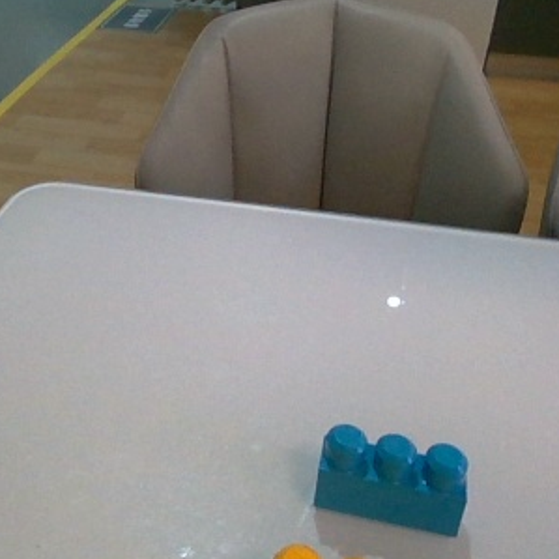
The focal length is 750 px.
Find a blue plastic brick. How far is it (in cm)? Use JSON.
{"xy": [384, 483], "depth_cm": 46.6}
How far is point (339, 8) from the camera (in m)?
0.869
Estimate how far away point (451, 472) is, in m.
0.452
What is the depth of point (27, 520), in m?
0.487
